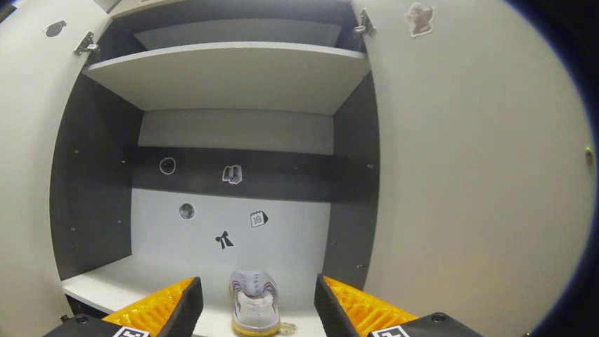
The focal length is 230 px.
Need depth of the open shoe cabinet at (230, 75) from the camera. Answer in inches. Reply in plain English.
In camera coordinates, the open shoe cabinet at (230, 75) has a depth of 13.5 in.
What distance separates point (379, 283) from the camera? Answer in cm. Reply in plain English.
The distance between the lens and point (379, 283) is 21.7 cm.
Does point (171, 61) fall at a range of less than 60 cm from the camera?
yep
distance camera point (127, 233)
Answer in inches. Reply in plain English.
In this image, the depth of point (127, 233) is roughly 16.0 in.
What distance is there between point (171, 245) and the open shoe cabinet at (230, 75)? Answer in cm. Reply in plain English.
The vector from point (171, 245) to the open shoe cabinet at (230, 75) has a length of 43.9 cm.
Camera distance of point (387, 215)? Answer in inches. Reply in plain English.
The camera is separated from point (387, 215) by 9.4 in.
